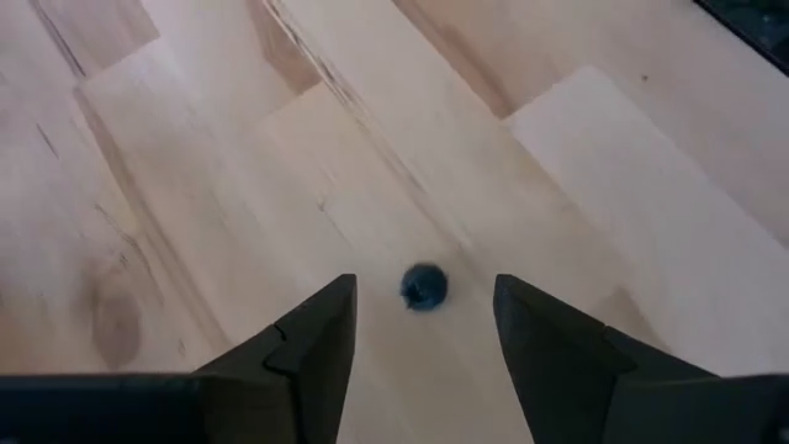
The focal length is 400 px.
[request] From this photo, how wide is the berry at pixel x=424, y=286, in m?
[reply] roughly 0.015 m
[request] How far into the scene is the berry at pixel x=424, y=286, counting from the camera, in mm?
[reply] roughly 128 mm
